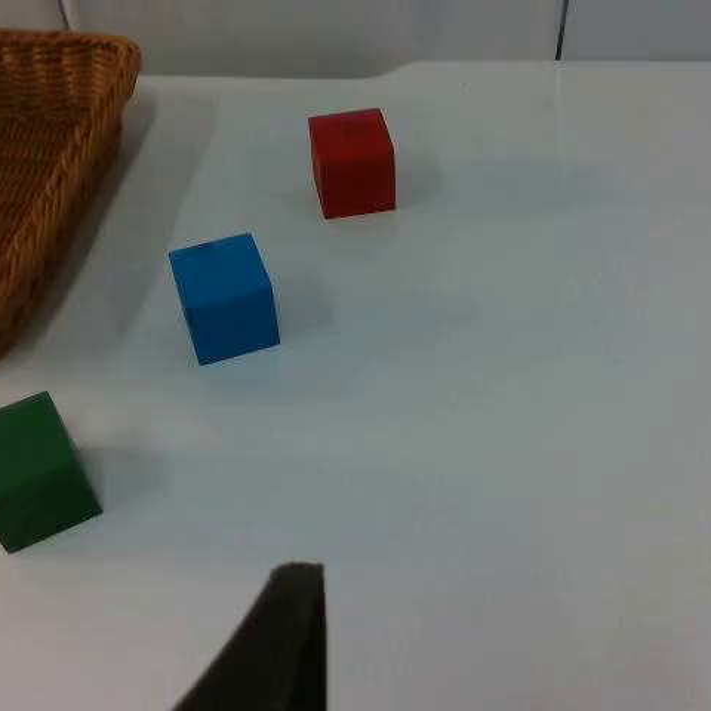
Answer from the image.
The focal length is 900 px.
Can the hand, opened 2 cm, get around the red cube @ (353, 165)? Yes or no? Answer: No
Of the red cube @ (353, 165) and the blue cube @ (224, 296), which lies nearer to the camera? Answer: blue cube
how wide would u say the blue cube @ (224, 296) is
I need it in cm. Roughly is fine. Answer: 5
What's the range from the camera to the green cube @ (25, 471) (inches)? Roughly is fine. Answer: 17
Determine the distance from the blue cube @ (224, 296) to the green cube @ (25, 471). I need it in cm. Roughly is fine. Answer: 14
